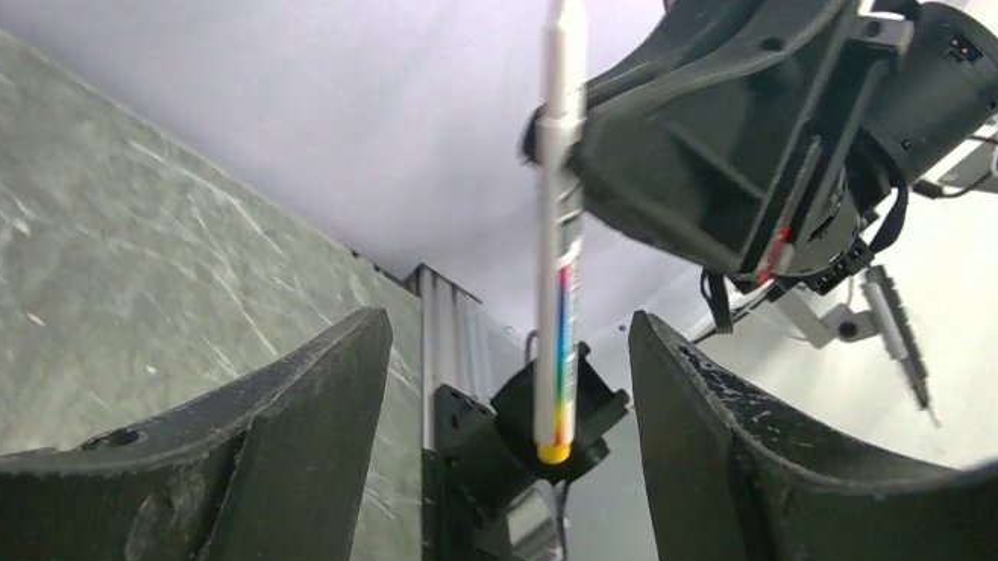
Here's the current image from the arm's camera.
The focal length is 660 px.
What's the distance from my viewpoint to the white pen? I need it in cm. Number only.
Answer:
15.0
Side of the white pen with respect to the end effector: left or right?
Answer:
right
